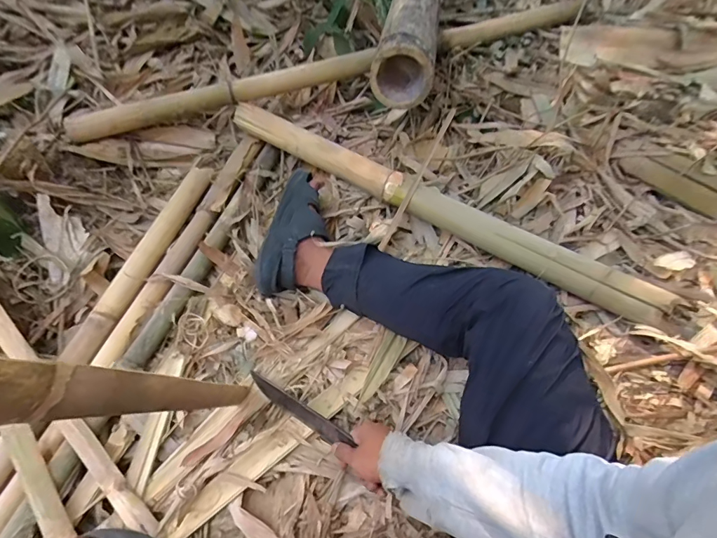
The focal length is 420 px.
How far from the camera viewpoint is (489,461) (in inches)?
18.53

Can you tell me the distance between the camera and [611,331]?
68.5 cm

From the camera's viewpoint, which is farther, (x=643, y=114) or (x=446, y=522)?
(x=643, y=114)

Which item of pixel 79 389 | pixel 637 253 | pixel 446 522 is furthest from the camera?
pixel 637 253

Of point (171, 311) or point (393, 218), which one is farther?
point (393, 218)

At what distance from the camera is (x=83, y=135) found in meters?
0.952

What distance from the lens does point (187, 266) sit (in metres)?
0.833

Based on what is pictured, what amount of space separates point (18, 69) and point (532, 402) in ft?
4.438

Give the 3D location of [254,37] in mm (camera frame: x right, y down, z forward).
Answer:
(-289, -642, 1180)

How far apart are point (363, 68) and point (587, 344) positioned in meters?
0.789

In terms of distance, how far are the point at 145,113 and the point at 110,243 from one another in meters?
0.310

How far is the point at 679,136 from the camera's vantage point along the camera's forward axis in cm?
83.7

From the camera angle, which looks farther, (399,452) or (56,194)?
(56,194)

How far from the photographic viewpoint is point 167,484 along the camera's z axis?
64.3 cm

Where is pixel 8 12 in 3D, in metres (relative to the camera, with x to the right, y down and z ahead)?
(-0.888, -0.651, 1.079)

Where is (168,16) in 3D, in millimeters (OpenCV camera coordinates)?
(-541, -719, 1211)

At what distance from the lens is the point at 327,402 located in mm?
697

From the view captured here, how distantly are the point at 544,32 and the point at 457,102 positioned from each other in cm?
33.6

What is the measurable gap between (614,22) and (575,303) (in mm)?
863

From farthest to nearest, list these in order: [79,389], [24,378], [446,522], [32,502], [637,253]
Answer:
[637,253] → [32,502] → [446,522] → [79,389] → [24,378]

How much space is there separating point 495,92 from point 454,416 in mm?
768

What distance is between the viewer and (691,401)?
597 millimetres

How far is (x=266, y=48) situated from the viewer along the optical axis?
121.2 centimetres
